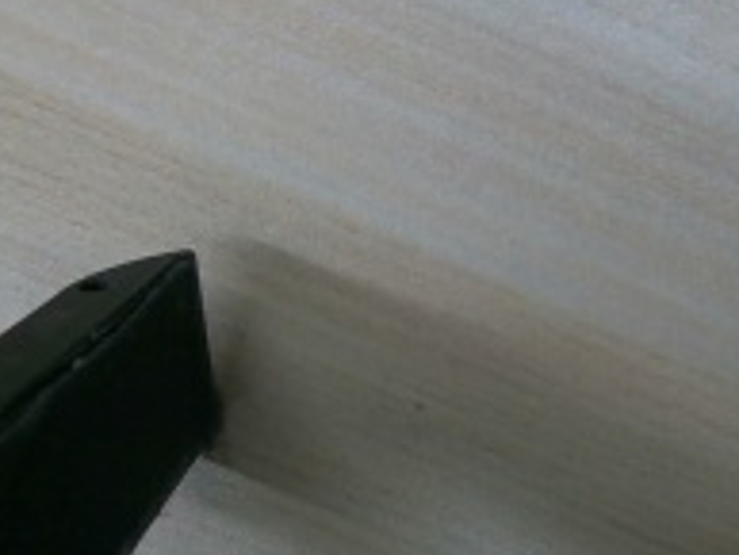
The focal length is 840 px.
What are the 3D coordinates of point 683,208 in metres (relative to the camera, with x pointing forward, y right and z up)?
(0.092, 0.037, 0.008)

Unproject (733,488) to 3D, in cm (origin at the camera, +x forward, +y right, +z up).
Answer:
(9.2, 4.2, -2.5)

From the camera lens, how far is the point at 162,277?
82mm

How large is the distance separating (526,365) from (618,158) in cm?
2.7

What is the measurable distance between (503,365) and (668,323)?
20 millimetres

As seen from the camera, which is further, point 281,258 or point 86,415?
point 281,258

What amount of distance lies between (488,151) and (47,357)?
5.1 centimetres

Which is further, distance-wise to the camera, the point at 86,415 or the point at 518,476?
the point at 518,476

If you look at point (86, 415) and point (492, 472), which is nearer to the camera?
point (86, 415)

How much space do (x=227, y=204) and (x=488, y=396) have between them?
38 millimetres

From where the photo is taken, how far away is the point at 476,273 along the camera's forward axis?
9.8 cm

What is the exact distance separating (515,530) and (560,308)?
27 mm

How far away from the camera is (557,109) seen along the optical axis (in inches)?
3.75

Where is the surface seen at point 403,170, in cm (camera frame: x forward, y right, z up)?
(9.9, 0.4, 1.3)

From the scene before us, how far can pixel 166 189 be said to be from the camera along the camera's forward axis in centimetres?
10.5

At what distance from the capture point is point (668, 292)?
9.3cm

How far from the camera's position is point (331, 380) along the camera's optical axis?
4.02 inches

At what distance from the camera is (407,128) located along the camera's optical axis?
0.099 meters

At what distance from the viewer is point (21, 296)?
4.29 inches

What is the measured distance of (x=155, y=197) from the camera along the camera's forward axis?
0.106 m
